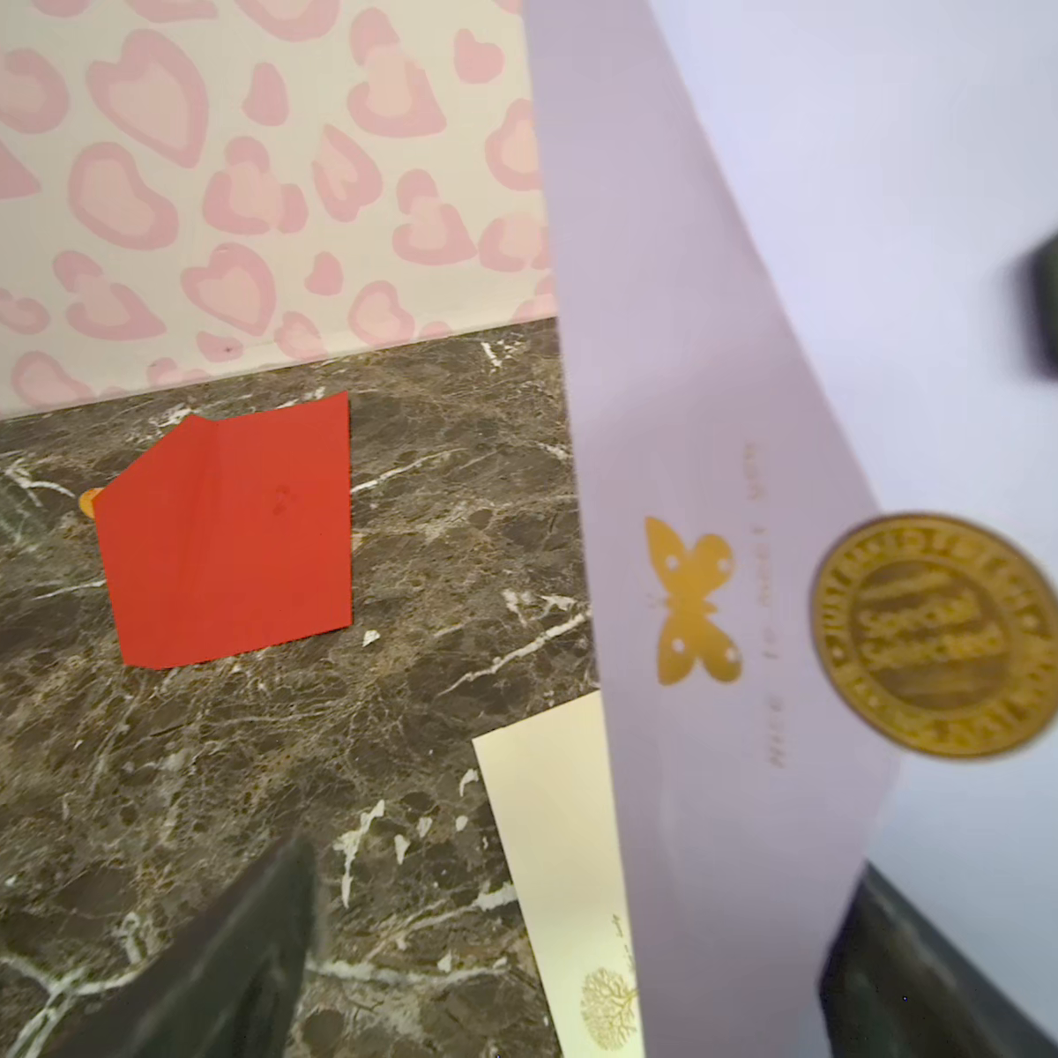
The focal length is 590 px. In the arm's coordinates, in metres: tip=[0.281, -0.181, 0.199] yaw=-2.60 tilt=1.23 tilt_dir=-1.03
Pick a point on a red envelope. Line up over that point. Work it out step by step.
Red envelope: pixel (222, 519)
Going straight down, the gripper lands at: (555, 1018)
Error right in the picture ≈ -0.225 m
Error up in the picture ≈ 0.254 m
Picture right, in the arm's axes = (cos(yaw), sin(yaw)) = (cos(-2.60), sin(-2.60)) = (-0.857, -0.516)
Picture up, in the arm's axes = (-sin(yaw), cos(yaw)) = (0.516, -0.857)
Move = error right × picture right + error up × picture up = -0.225 × (-0.857, -0.516) + 0.254 × (0.516, -0.857) = (0.324, -0.102) m
New position = tip + move = (0.281, -0.181) + (0.324, -0.102) = (0.605, -0.283) m
Length of the move = √(0.324² + (-0.102)²) = 0.340 m
Already lined up (within 0.02 m)? 0.340 ≥ 0.02, so no
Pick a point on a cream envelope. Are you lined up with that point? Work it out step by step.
Cream envelope: pixel (546, 755)
Going straight down, the gripper lands at: (555, 1018)
Error right in the picture ≈ -0.004 m
Error up in the picture ≈ 0.098 m
Picture right, in the arm's axes = (cos(yaw), sin(yaw)) = (cos(-2.60), sin(-2.60)) = (-0.857, -0.516)
Picture up, in the arm's axes = (-sin(yaw), cos(yaw)) = (0.516, -0.857)
Move = error right × picture right + error up × picture up = -0.004 × (-0.857, -0.516) + 0.098 × (0.516, -0.857) = (0.054, -0.082) m
New position = tip + move = (0.281, -0.181) + (0.054, -0.082) = (0.335, -0.263) m
Length of the move = √(0.054² + (-0.082)²) = 0.098 m
Lined up (within 0.02 m)? 0.098 ≥ 0.02, so no
